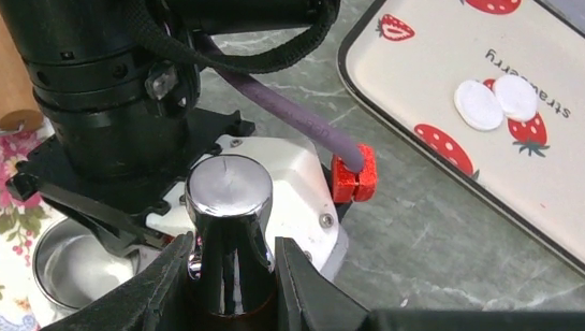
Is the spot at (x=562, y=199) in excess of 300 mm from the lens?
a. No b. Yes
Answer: b.
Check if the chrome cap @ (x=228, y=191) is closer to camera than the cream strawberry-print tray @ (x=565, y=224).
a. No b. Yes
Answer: b.
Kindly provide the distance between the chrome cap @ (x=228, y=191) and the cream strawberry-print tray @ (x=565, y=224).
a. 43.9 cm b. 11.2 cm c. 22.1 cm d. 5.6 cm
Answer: a.
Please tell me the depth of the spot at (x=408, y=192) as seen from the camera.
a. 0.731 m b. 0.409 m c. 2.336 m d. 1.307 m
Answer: b.
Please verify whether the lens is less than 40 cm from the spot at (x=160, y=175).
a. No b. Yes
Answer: b.
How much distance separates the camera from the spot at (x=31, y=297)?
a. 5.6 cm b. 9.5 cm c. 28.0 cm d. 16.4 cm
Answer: c.
